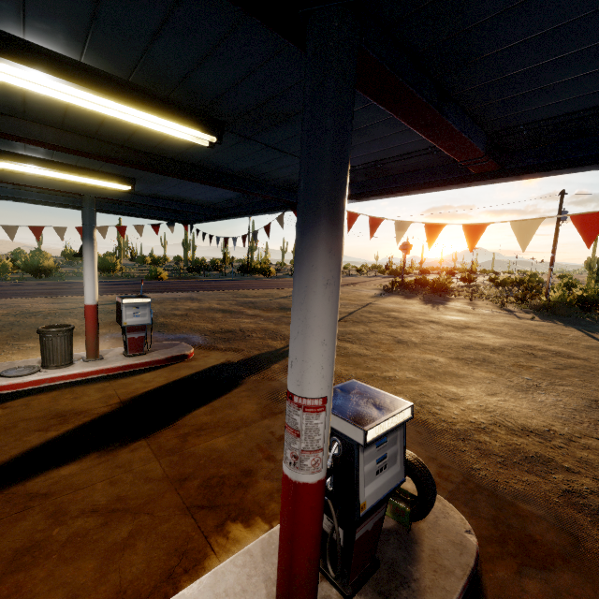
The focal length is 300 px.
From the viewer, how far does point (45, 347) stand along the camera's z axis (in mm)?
6504

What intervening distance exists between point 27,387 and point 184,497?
16.0 ft

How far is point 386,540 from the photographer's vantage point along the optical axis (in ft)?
9.64

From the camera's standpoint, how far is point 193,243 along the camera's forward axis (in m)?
49.8

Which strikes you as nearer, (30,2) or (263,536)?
(30,2)

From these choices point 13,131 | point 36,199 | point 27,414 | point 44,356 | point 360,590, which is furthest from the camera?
point 36,199

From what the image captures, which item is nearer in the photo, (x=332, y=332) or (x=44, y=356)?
(x=332, y=332)

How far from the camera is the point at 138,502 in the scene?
347 centimetres

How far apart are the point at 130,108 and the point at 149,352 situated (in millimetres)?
6813

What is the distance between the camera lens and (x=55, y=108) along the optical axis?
313 centimetres

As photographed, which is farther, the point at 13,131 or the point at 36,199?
the point at 36,199

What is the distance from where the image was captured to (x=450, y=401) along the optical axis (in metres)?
6.59

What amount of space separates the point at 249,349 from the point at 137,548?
22.1ft

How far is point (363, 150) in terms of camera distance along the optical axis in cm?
378

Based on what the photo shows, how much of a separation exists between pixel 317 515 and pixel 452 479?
3296 mm

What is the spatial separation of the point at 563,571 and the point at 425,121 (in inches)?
176

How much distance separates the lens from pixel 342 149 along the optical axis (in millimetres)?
1547

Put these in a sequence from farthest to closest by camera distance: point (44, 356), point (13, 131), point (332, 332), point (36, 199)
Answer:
point (36, 199)
point (44, 356)
point (13, 131)
point (332, 332)

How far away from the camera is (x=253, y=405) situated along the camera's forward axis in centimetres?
593

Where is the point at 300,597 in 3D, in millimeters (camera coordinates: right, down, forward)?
(9, 1833, 1842)

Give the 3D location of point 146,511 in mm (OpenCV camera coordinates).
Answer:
(-1708, 2367, 3344)

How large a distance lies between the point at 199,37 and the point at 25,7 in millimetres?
1024

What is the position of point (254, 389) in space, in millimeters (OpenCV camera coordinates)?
(-1008, 2005, 6648)
